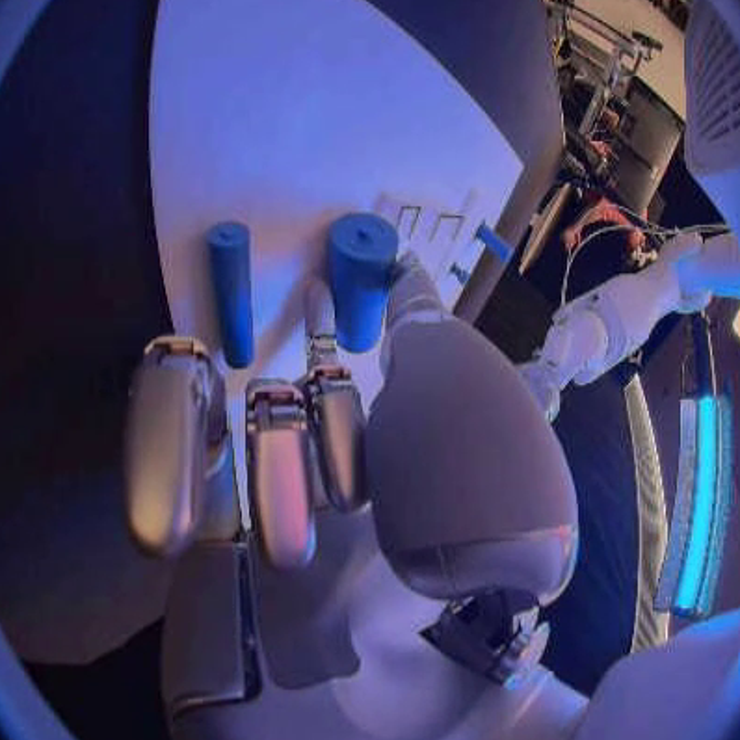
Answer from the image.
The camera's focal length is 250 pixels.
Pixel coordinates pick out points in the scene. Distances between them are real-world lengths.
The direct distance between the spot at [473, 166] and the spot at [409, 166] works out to 88 mm.
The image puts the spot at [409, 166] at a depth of 124 mm.
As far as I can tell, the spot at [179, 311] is 80 mm from the camera.
